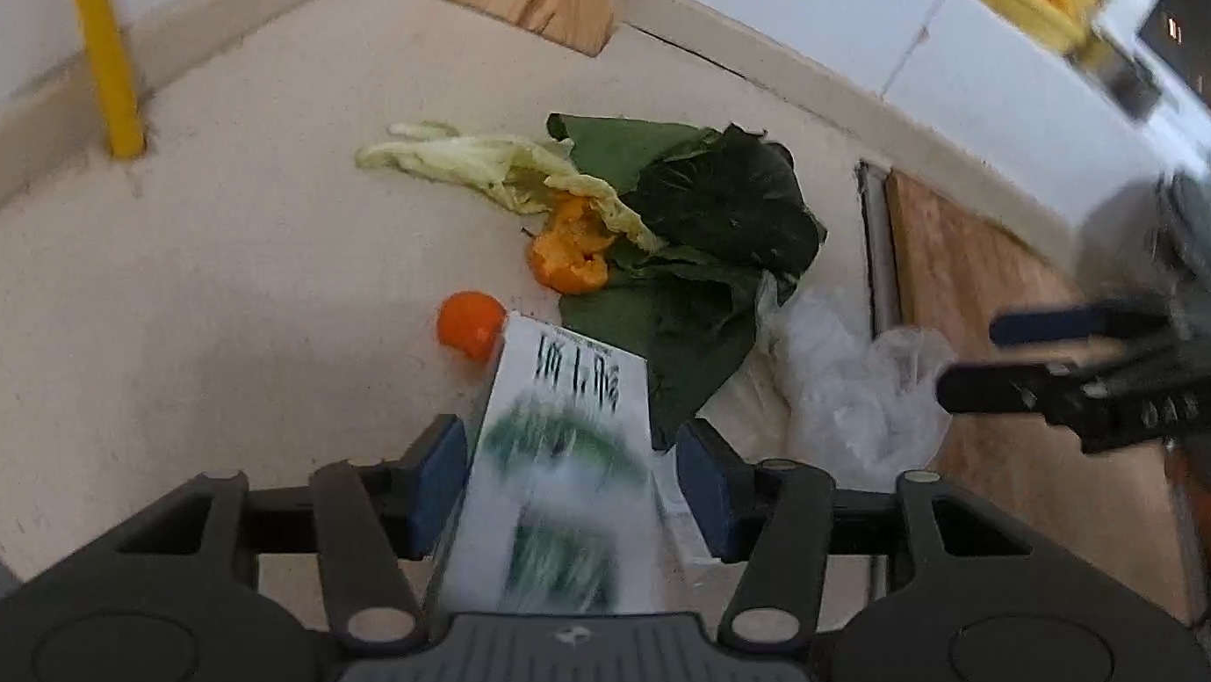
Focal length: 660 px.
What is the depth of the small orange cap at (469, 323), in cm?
26.4
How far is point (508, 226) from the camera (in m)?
0.321
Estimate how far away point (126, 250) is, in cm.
23.9
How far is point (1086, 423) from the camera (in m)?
0.152
